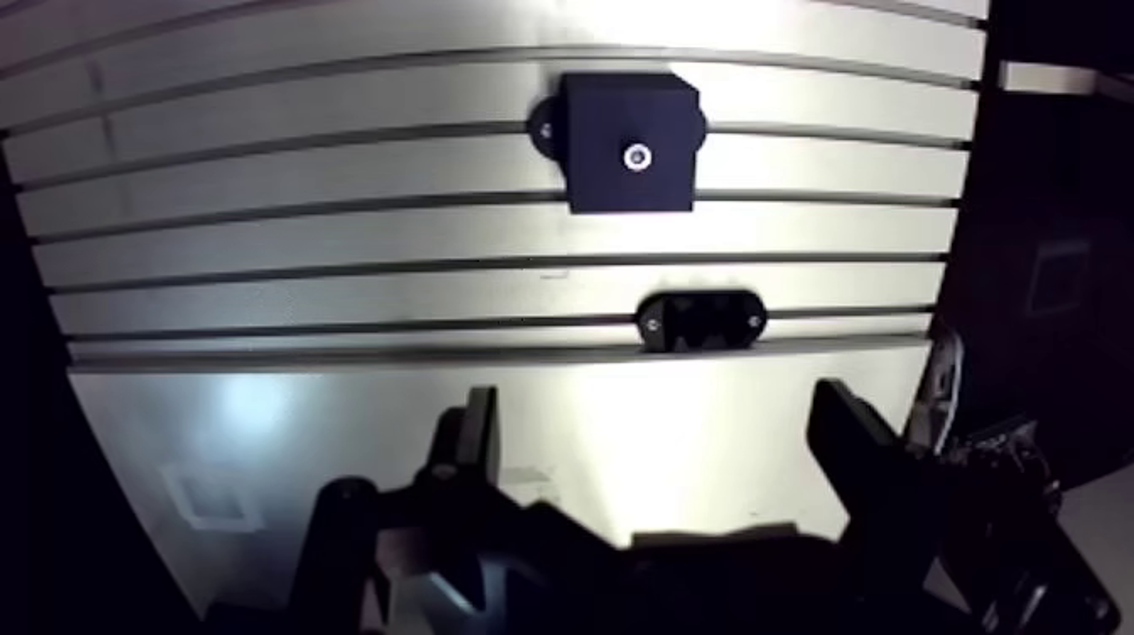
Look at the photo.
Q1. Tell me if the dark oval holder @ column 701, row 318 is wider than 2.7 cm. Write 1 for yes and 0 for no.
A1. 1

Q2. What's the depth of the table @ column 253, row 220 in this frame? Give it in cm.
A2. 44.2 cm.

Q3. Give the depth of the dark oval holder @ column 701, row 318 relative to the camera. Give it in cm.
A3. 48.0 cm.

